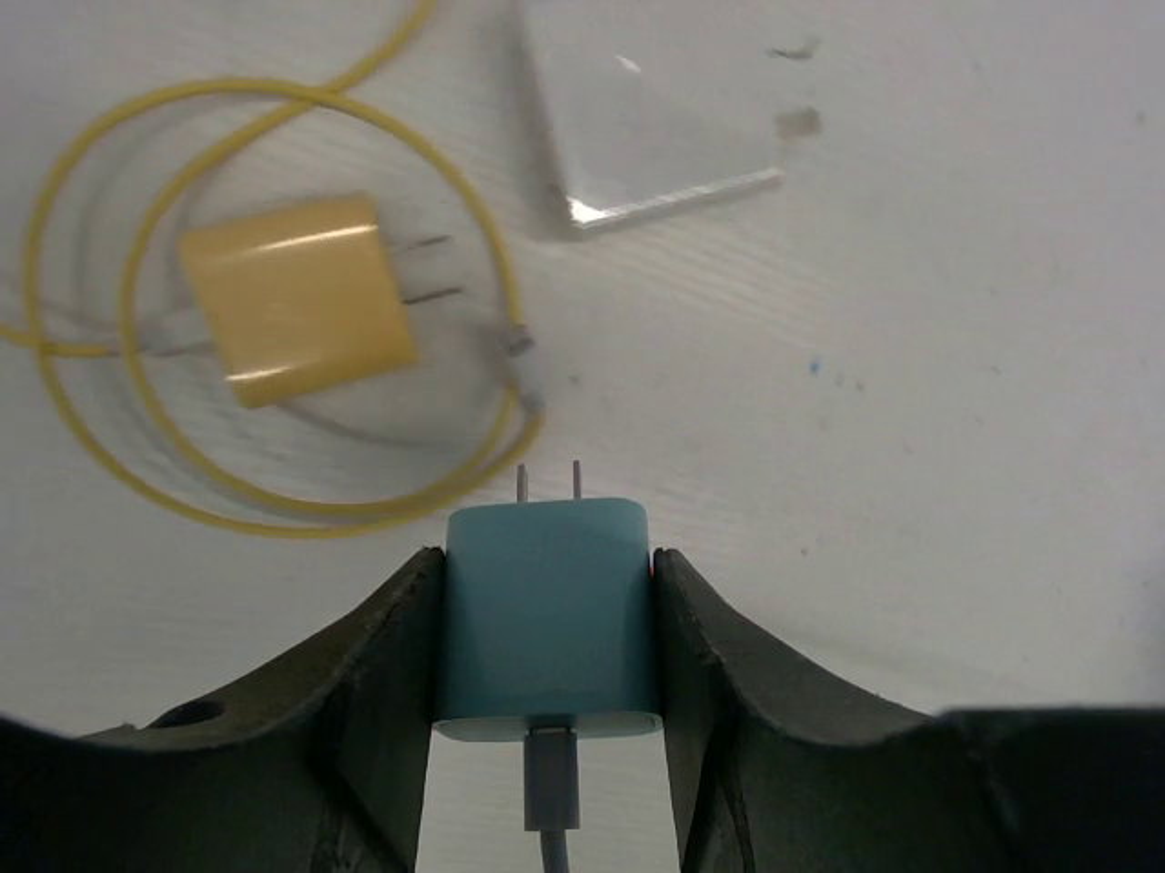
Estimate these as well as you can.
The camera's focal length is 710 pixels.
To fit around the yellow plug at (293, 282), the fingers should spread 4.1 cm.
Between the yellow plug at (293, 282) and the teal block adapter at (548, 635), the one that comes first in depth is the teal block adapter.
